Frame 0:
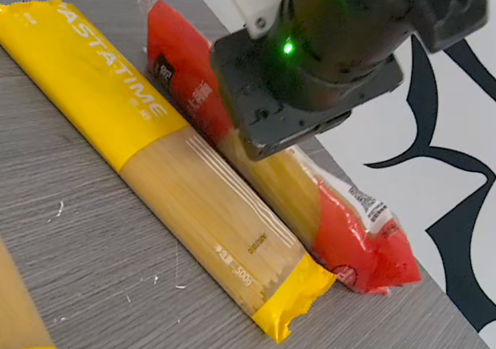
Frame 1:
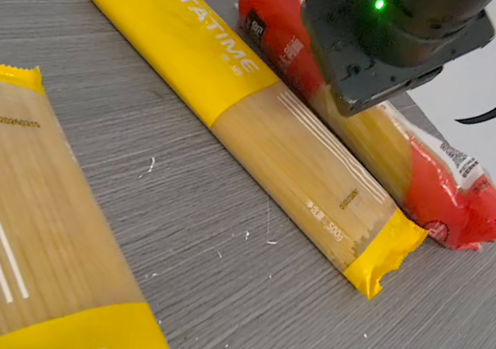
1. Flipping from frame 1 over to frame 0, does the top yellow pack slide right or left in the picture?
left
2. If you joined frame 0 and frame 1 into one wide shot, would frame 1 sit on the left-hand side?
yes
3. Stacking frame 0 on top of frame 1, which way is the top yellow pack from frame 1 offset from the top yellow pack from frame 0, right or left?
right
